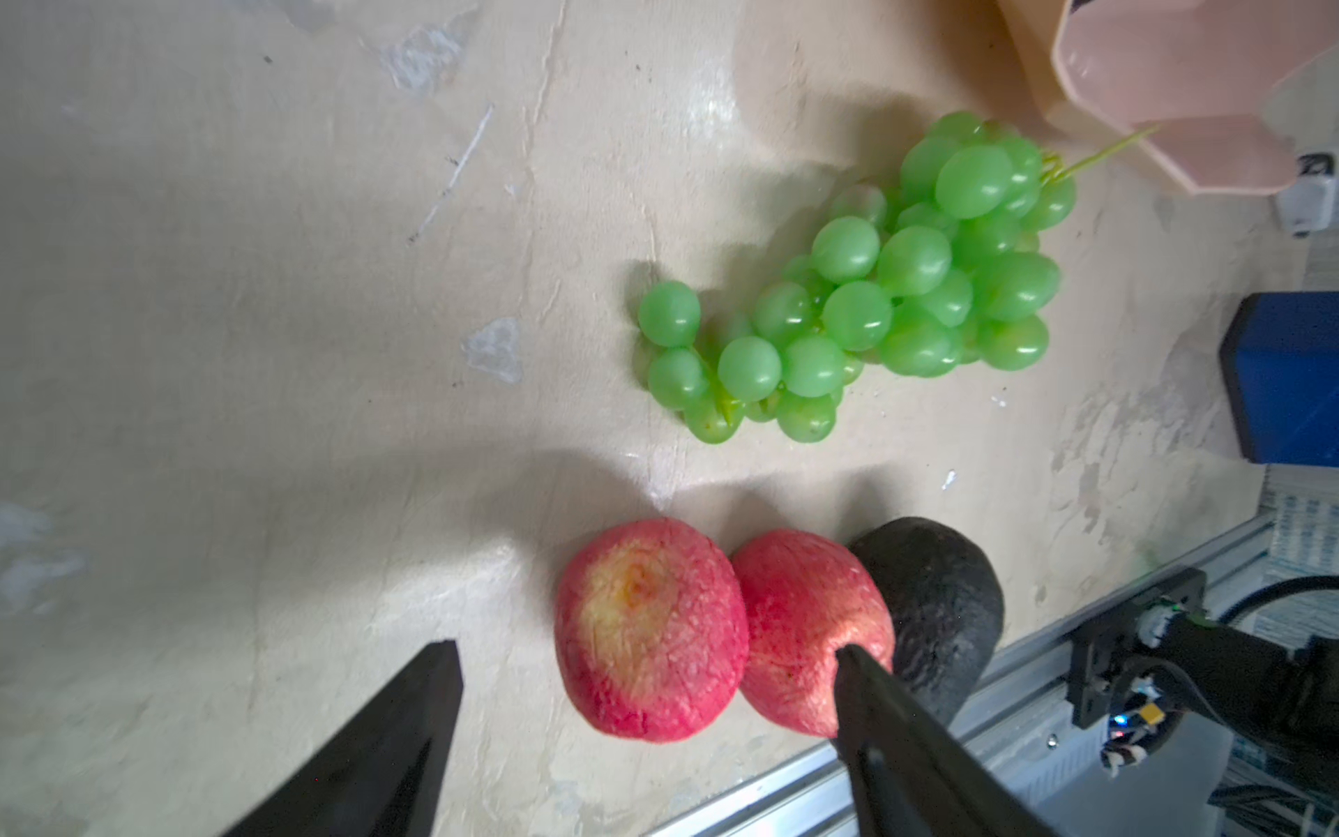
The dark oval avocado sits 17.0cm from the camera.
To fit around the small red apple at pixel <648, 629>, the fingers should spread 5.0cm.
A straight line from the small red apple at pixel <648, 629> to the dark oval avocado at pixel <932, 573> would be 11.9cm long.
